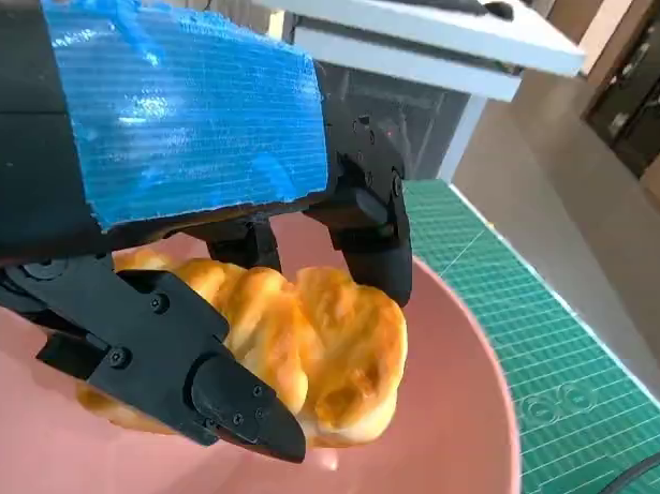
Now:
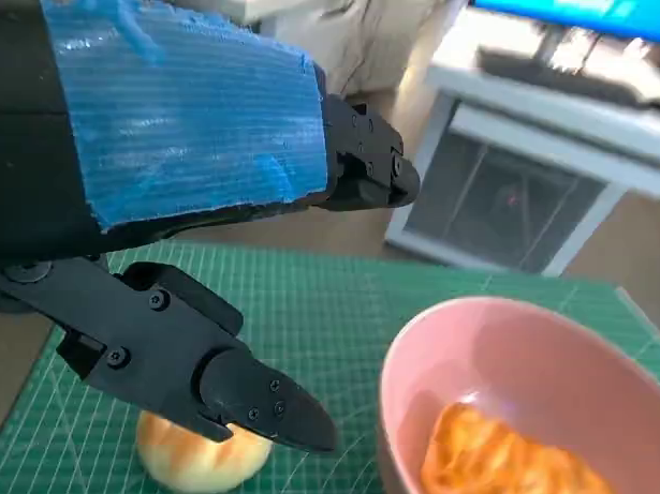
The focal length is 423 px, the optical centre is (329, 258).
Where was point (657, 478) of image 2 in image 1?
[434, 383]
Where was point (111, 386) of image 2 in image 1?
on the gripper
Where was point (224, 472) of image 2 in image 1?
out of view
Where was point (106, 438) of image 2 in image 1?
out of view
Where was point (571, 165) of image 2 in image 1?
[422, 81]
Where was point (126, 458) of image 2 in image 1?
out of view
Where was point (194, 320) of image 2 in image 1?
on the gripper
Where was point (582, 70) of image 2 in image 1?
out of view
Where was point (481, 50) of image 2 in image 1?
out of view
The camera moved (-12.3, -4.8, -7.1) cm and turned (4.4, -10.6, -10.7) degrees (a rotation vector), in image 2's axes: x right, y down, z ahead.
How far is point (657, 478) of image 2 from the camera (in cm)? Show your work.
Match in image 1: (434, 383)
Lens distortion: small
Corrected for the turn = (434, 383) rotated by (-4.4, 10.6, 10.7) degrees = (495, 455)
Parallax in x = 495 - 657 = -162 px
Pixels from centre = 495 - 329 = 166 px
Depth = (focal length * move right - pixels from centre * move ahead) / parallax = (423 * (-12.3) - 166 * (-7.1)) / (-162) = (-5202.9 - (-1178.6)) / (-162) = -4024.3 / (-162) = 24.8 cm
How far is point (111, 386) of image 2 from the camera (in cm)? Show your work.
Match in image 1: it moves with the camera, so can't triangulate
Depth by eye: about 7.3 cm
